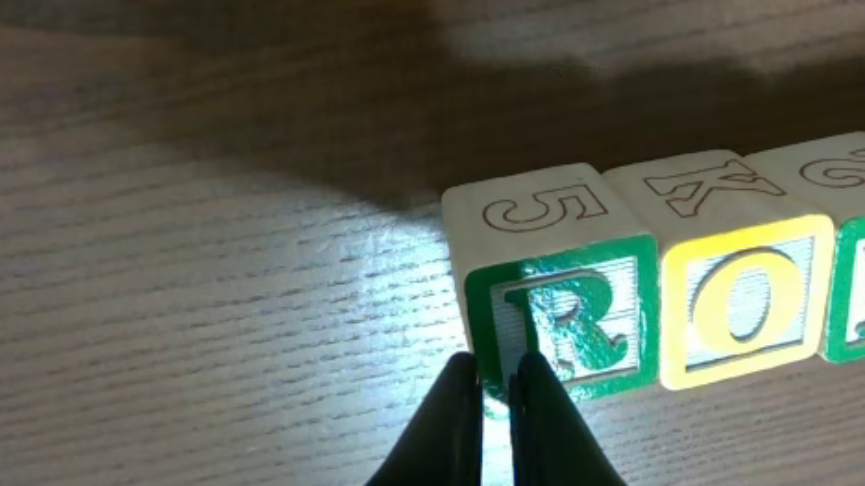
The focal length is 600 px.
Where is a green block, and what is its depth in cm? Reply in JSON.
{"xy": [568, 303], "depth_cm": 9.1}
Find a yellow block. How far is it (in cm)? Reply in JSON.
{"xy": [766, 250], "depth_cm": 9.4}
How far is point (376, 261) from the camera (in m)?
0.116
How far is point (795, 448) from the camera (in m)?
0.160
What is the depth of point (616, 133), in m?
0.115
